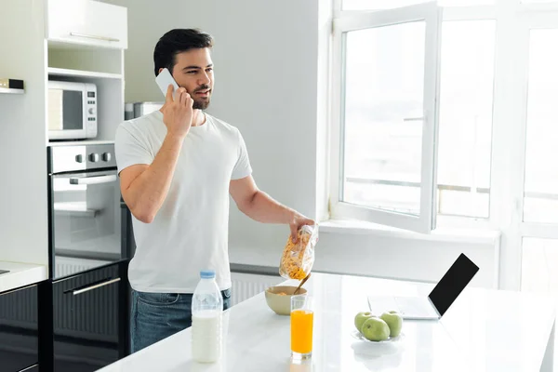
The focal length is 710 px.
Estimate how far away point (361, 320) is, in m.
1.841
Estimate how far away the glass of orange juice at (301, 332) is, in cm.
165.7
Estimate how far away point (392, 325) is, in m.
1.839
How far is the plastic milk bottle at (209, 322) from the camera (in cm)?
162.2
